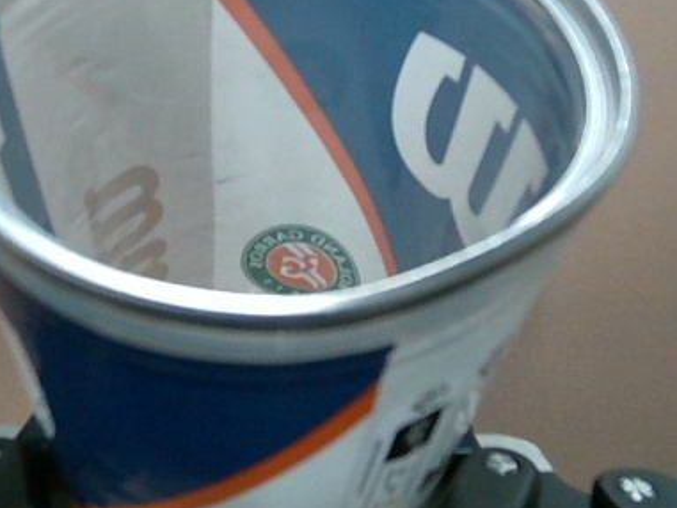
What vertical offset, in the gripper frame, lies between the can @ 270,127 and the gripper's approach axis, in inches?
Answer:
2.7 inches up.
What's the camera's distance to the can @ 270,127, in inches?
Answer:
6.3 inches.
